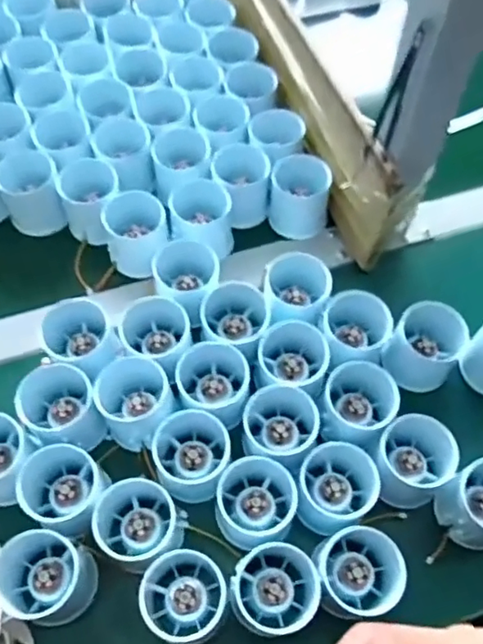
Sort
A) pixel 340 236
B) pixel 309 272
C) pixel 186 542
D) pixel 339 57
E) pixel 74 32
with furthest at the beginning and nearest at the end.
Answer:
pixel 339 57
pixel 74 32
pixel 340 236
pixel 309 272
pixel 186 542

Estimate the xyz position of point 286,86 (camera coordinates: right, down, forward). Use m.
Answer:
(0.044, -0.223, 0.565)

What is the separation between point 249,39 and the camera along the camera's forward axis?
2.013 ft

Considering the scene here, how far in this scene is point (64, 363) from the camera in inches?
16.06

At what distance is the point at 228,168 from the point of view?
1.735 feet

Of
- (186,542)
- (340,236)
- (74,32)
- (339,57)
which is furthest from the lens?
(339,57)

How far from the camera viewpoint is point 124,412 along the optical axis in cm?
42.1

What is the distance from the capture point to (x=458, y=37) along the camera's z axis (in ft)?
3.192

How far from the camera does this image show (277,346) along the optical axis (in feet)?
1.508

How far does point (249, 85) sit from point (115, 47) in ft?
0.467

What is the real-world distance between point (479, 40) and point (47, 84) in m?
0.699

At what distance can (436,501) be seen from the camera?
40.4 cm

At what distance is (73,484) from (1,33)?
0.487m

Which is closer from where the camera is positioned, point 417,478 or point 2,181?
point 417,478

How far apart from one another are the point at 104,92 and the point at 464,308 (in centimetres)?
40.5

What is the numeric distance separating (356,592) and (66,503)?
0.666 feet

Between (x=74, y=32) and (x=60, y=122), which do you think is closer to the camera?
(x=60, y=122)

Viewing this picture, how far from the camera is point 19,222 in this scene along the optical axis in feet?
1.778

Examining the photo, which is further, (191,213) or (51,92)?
(51,92)

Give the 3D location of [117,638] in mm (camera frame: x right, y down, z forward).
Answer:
(-86, 219, 378)

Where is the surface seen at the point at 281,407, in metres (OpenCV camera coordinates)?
(0.030, 0.066, 0.431)

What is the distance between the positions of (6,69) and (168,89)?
0.547 ft

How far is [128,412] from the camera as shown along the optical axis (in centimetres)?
41.9
